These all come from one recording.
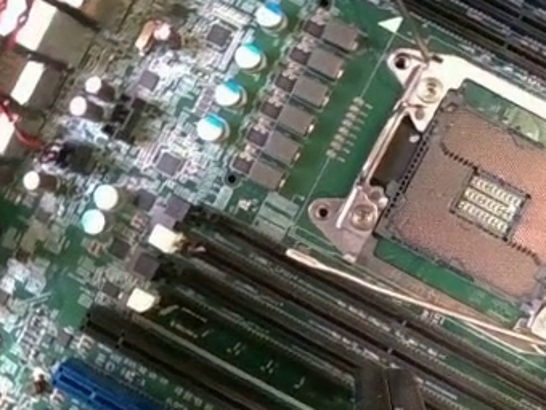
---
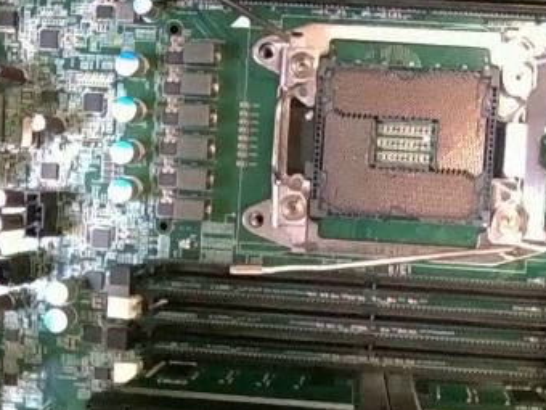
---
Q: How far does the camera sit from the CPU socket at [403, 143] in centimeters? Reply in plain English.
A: Along the camera's viewing axis, the CPU socket at [403, 143] is 20.6 cm out.
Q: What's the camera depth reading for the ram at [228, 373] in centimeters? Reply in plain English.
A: The ram at [228, 373] has a depth from the camera of 20.4 cm.
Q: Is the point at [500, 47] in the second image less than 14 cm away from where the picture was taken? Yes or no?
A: No
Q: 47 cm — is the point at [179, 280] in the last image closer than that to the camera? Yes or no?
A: Yes
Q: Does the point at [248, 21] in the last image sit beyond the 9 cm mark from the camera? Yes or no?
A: Yes
